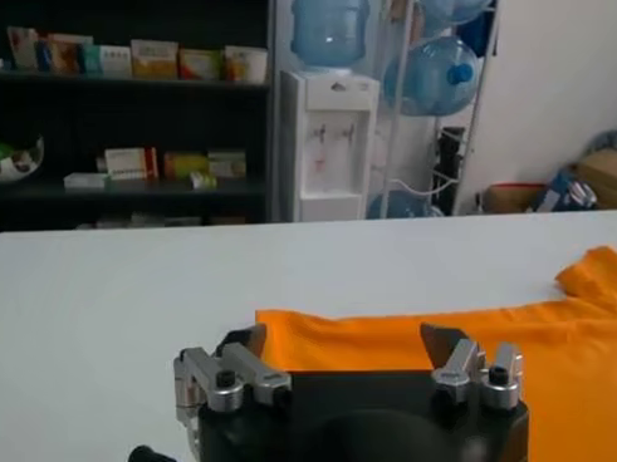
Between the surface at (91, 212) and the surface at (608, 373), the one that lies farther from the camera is the surface at (91, 212).
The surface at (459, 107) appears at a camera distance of 1.47 meters.
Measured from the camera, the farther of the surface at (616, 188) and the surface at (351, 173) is the surface at (616, 188).
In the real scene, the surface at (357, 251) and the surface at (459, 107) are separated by 1.19 meters, point to point.
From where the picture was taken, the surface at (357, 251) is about 0.49 meters away.
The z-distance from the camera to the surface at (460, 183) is 1.70 meters.
